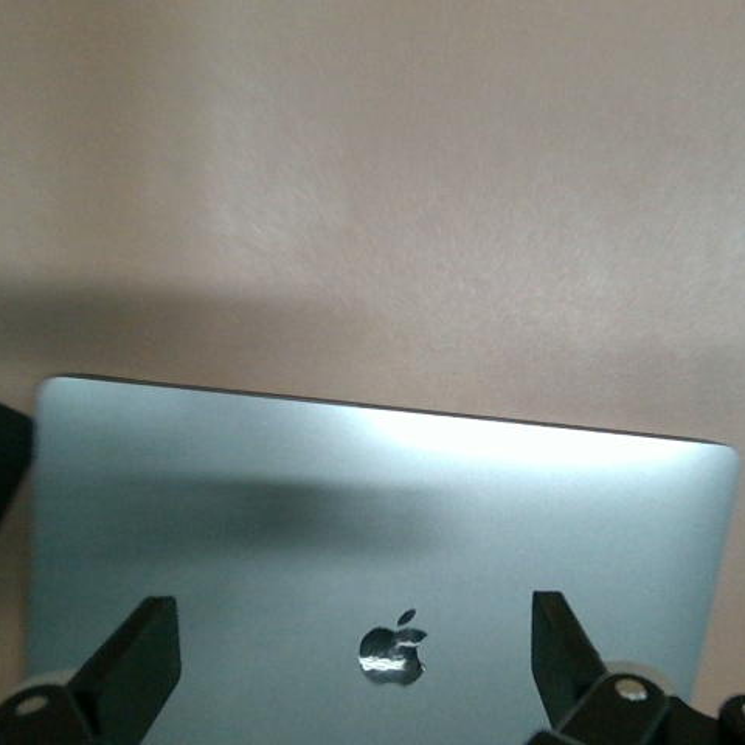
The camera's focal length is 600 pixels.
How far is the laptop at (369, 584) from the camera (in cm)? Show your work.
Real size ≈ 30.4 cm
Edges: (34, 552), (707, 617)
Apparent size = √((707 - 34)² + (617 - 552)²) = 676 px
Distance = focal length · real size / apparent size = 600 · 30.4 / 676 = 27.0 cm
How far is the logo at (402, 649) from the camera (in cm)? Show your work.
Real size ≈ 3.0 cm
Edges: (364, 671), (424, 638)
Apparent size = √((424 - 364)² + (671 - 638)²) = 68 px
Distance = focal length · real size / apparent size = 600 · 3.0 / 68 = 26.5 cm
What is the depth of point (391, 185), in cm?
24.5
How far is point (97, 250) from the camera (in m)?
0.233
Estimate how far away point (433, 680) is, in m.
0.273
